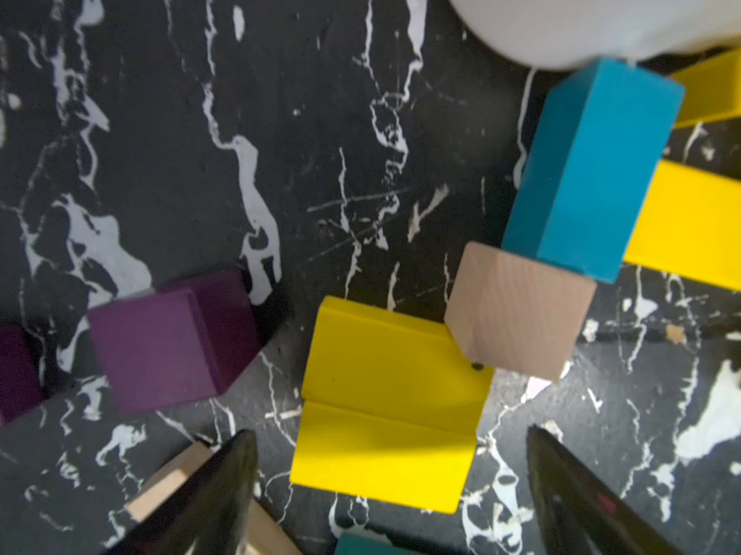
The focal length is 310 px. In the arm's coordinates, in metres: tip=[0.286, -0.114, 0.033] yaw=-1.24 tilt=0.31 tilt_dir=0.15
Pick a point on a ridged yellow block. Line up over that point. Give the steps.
Ridged yellow block: pixel (388, 409)
Going straight down, the gripper lands at: (393, 427)
Error right in the image ≈ -0.001 m
Error up in the image ≈ 0.006 m
Image right, in the arm's axes = (cos(yaw), sin(yaw)) = (cos(-1.24), sin(-1.24)) = (0.325, -0.946)
Image up, in the arm's axes = (-sin(yaw), cos(yaw)) = (0.946, 0.325)
Move = error right * image right + error up * image up = -0.001 * (0.325, -0.946) + 0.006 * (0.946, 0.325) = (0.005, 0.003) m
New position = tip + move = (0.286, -0.114) + (0.005, 0.003) = (0.291, -0.111) m
Distance to move = sqrt(0.005^2 + 0.003^2) = 0.006 m
Lined up before the move (within 0.02 m)? 0.006 < 0.02, so yes
